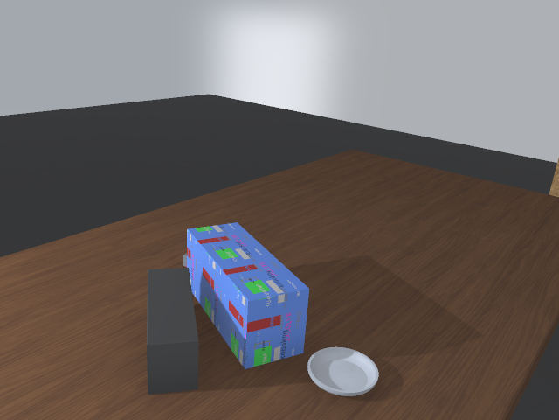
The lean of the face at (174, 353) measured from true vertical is 0 degrees.
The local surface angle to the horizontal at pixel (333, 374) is 0 degrees.
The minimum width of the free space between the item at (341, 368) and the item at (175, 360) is 9.9 cm.
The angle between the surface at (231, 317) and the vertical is 0 degrees.
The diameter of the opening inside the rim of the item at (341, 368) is 6.0 cm.
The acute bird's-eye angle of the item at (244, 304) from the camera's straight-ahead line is 29 degrees.
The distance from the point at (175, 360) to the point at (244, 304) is 7.6 cm.
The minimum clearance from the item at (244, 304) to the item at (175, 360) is 1.5 cm.
